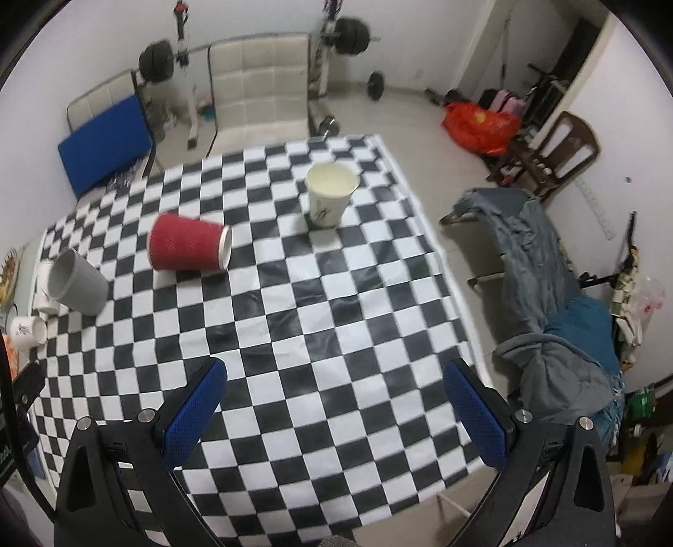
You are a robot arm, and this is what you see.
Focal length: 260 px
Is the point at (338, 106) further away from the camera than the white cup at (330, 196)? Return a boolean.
True
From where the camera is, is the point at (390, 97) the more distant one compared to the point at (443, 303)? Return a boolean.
True
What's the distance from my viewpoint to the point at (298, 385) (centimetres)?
32.8 cm.
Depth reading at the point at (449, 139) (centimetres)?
188.2 cm.
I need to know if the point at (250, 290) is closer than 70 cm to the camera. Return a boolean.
True
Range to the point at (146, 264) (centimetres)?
35.9 cm.
